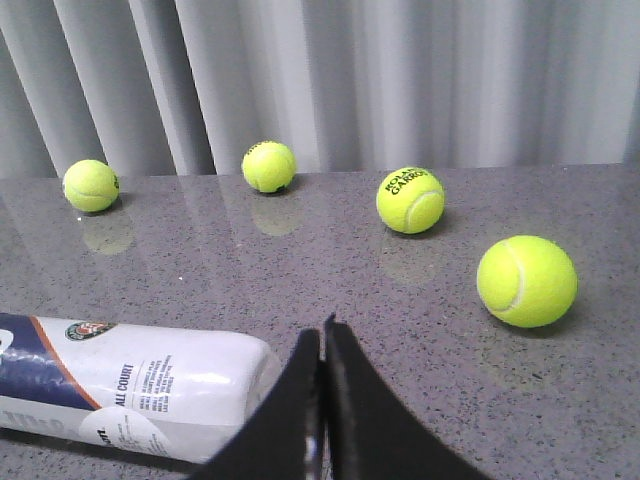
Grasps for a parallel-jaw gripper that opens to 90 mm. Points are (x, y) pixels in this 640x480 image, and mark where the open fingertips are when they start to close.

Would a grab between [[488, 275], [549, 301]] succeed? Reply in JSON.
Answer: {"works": false, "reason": "too_narrow"}

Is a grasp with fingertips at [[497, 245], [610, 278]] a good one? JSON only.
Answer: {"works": false, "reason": "slips"}

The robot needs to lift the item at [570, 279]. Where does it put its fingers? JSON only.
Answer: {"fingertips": [[465, 277], [589, 286]]}

